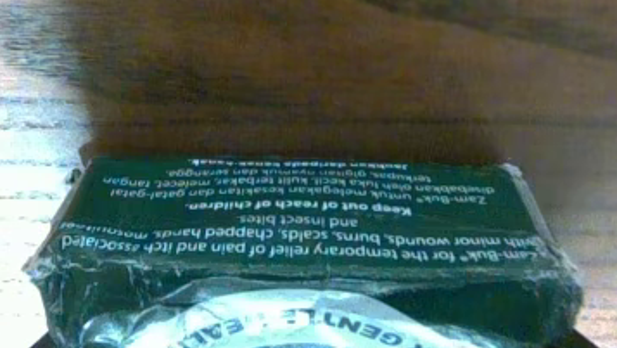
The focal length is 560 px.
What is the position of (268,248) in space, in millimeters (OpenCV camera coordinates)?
(-5, 8, 65)

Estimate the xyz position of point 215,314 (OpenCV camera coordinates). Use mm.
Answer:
(-10, 15, 63)

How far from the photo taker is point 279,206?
0.232ft

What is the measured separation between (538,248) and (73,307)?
54 mm

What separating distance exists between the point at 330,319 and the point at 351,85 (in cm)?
3.3

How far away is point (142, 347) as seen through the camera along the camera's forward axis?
0.213 ft

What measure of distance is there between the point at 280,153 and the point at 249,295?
0.091 feet

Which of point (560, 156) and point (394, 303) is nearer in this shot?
point (394, 303)

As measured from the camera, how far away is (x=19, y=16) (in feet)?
0.235

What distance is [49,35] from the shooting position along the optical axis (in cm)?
7.3

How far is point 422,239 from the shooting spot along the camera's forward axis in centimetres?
6.7

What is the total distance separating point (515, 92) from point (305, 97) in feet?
0.099

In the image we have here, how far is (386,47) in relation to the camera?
0.076 meters

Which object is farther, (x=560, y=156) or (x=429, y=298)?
(x=560, y=156)

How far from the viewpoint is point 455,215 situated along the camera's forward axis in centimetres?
7.1

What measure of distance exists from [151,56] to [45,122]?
2.0 cm

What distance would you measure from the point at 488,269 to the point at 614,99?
0.120ft

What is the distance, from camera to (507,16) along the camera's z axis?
0.075 m

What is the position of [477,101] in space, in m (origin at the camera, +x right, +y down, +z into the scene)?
(0.024, -0.011, 0.081)

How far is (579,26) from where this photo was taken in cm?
7.6
